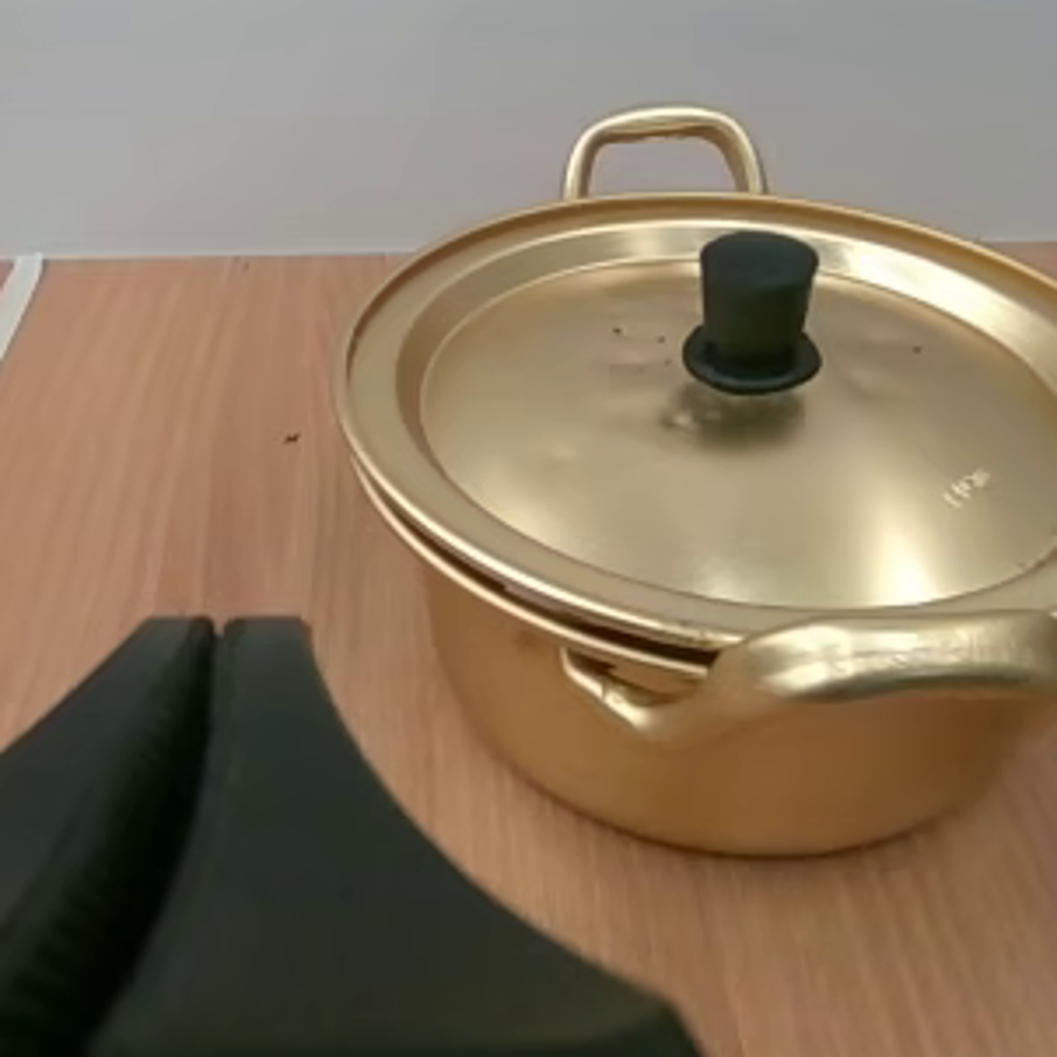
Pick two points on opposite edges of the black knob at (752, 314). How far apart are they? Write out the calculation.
Real size ≈ 3.3 cm
Edges: (752, 232), (752, 393)
Size in pixels = 393 − 232 = 161 px
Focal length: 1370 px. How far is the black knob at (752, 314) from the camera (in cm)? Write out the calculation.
Depth = focal length × real size ÷ size in pixels = 1370 × 3.3 ÷ 161 = 28.1 cm
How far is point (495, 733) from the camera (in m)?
0.284
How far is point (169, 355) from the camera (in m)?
0.445
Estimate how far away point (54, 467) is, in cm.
39.1
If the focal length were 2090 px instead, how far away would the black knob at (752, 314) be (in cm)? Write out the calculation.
Depth = focal length × real size ÷ size in pixels = 2090 × 3.3 ÷ 161 = 42.8 cm
